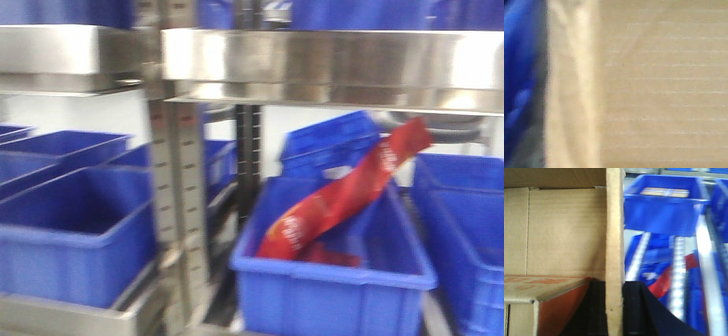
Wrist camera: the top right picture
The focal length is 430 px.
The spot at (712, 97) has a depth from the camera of 27.7 centimeters.
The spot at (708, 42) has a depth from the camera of 27.9 centimeters.
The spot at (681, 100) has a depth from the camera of 27.7 centimeters.
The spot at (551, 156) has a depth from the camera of 8.2 centimeters.
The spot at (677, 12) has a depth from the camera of 28.2 centimeters.
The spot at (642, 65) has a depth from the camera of 28.1 centimeters.
